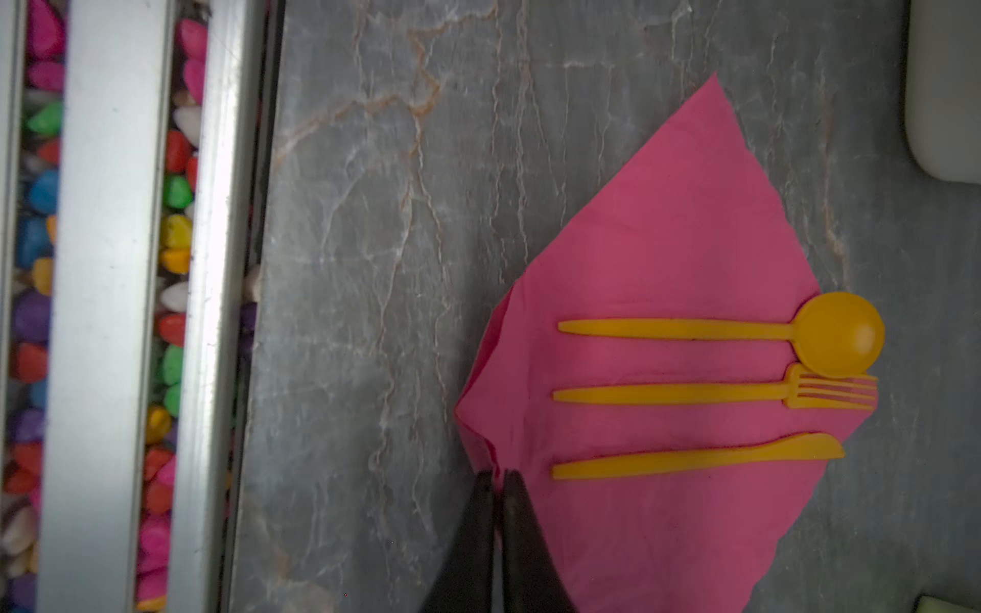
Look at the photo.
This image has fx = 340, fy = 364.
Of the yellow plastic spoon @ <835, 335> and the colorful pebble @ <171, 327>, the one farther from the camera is the yellow plastic spoon.
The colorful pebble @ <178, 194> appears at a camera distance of 99 mm.
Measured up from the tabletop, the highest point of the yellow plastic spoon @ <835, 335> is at 22 mm.
